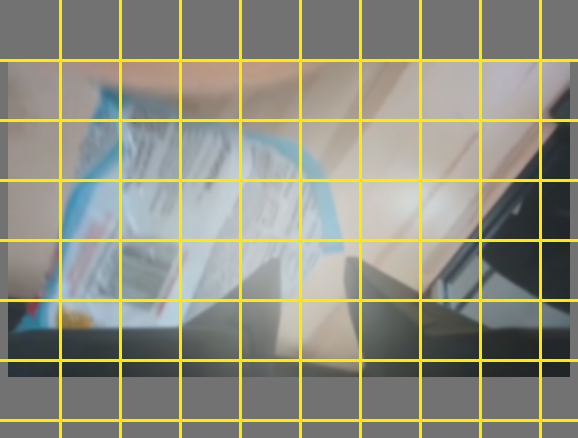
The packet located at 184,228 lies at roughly 0.109 m from the camera.
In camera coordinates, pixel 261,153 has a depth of 0.111 m.
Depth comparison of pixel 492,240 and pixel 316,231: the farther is pixel 492,240.
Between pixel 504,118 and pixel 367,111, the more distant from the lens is pixel 504,118.
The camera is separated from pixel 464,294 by 0.244 m.
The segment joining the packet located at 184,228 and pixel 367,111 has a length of 0.115 m.
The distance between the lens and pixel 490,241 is 0.226 m.
